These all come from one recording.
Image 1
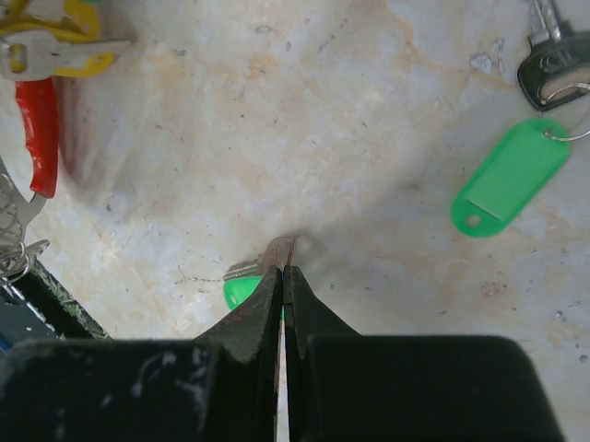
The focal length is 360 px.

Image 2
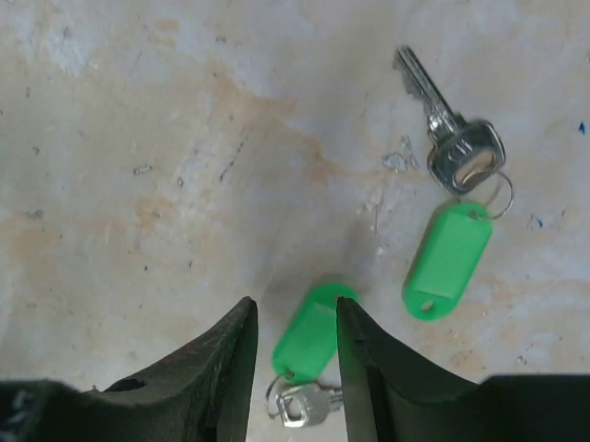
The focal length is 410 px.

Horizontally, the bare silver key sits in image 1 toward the left.
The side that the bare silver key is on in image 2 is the right.
